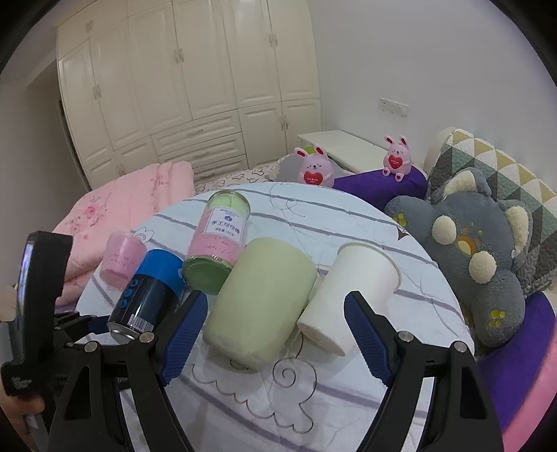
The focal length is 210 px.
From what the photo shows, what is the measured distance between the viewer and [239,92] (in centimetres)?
150.0

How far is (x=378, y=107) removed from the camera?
3.537ft

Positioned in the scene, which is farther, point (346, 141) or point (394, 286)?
point (346, 141)

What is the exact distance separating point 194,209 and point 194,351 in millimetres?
277

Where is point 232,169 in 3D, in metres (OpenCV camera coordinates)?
(-0.395, -0.648, 1.909)

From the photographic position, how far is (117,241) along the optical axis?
252mm

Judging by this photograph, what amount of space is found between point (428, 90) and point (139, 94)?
2022mm

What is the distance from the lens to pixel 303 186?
403 mm

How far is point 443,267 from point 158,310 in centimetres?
72.5

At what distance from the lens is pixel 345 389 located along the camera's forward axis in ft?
0.473

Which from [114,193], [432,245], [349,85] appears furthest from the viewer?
[349,85]

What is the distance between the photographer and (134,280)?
7.47 inches

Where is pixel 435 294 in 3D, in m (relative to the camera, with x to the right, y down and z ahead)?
(0.188, 0.065, 0.195)

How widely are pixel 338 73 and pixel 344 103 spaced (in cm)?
27.0

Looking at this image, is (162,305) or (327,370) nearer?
(327,370)

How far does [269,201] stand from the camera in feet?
1.232

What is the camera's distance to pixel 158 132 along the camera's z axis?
4.884 feet

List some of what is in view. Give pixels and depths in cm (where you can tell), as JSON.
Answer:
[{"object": "pale green cup", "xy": [261, 296], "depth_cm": 16.2}, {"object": "grey plush toy", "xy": [469, 250]}, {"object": "patterned pillow", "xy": [504, 177]}, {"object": "white paper cup", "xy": [355, 271], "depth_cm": 17.0}]
